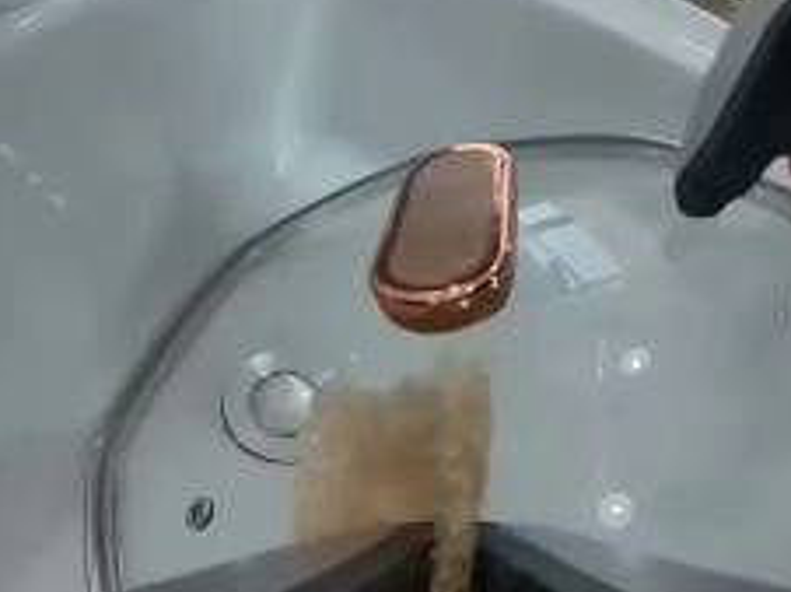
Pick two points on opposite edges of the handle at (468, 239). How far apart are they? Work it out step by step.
Real size ≈ 3.4 cm
Edge pixels: (383, 239), (516, 239)
Size in the image = 516 − 383 = 133 px
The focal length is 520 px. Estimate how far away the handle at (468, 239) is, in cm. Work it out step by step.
Depth = focal length × real size ÷ size in the image = 520 × 3.4 ÷ 133 = 13.3 cm
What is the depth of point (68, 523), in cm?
15.4
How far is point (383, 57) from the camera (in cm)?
30.5
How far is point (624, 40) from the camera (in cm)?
28.2
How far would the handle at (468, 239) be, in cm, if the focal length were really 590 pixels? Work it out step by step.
Depth = focal length × real size ÷ size in the image = 590 × 3.4 ÷ 133 = 15.1 cm
